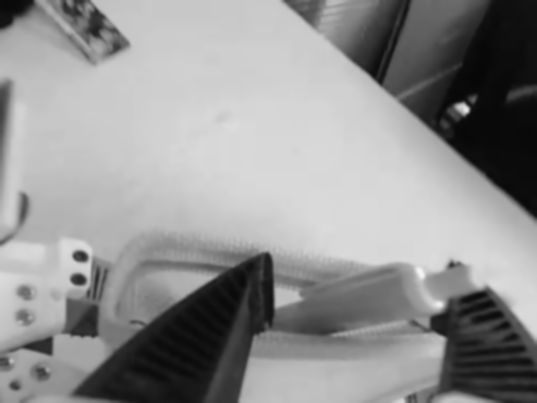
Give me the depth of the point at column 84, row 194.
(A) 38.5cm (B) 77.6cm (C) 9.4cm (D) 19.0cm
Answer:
(A)
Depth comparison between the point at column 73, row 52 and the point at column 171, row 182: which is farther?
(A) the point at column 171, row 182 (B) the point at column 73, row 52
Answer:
(B)
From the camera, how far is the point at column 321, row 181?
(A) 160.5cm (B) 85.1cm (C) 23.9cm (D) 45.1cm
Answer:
(D)
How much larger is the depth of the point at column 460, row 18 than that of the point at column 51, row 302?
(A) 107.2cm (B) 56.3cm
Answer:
(A)
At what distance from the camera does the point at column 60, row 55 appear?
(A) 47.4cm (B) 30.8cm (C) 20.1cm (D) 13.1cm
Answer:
(A)
